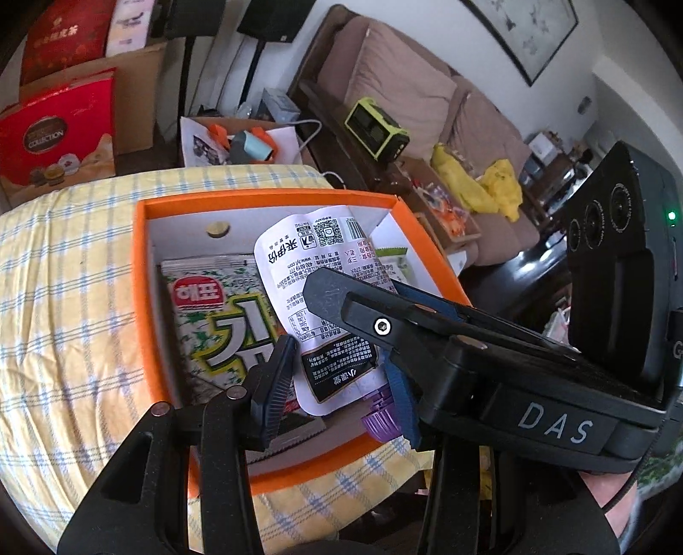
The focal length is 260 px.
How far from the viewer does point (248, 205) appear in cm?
18.7

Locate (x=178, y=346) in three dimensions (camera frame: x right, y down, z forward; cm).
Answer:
(-9.9, 4.4, 13.7)

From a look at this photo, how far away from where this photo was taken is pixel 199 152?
0.49 m

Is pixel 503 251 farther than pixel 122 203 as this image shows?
Yes

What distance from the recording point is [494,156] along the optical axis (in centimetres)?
125.9

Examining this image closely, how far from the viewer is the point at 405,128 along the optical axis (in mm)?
825

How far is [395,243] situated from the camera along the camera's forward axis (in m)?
0.28

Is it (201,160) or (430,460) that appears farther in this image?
(201,160)

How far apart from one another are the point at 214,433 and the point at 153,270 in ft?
0.43

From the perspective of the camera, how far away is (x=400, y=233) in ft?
0.90

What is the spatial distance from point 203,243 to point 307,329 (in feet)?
0.44

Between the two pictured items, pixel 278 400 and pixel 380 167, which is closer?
pixel 278 400

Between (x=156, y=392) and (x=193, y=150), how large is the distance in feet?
1.82

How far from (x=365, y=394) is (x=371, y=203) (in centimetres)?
19.8

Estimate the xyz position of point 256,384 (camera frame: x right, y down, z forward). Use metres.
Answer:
(-0.028, 0.037, 0.080)

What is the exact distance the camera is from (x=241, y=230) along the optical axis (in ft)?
0.67

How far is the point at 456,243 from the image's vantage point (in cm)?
65.9
